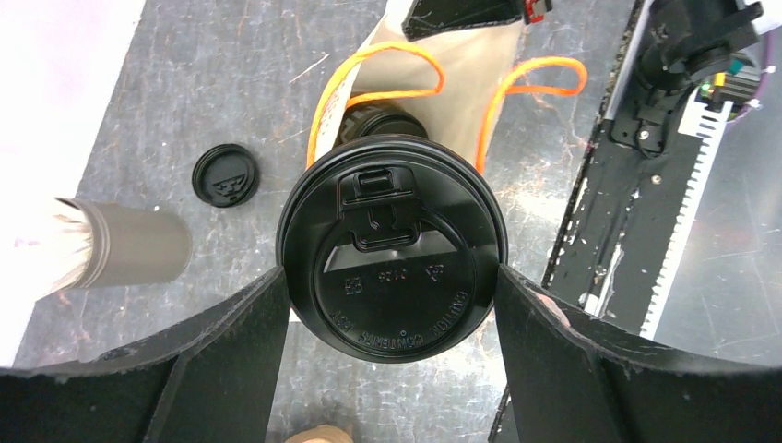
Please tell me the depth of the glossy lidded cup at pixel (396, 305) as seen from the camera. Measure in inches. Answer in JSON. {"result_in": 5.8}
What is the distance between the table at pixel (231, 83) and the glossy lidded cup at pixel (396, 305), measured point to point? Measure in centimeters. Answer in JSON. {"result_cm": 56.0}
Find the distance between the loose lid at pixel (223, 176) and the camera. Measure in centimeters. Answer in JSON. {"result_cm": 56.0}
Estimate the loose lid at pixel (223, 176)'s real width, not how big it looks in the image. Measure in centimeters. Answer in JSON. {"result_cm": 9.6}
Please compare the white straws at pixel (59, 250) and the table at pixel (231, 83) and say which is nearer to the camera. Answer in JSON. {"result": "white straws"}
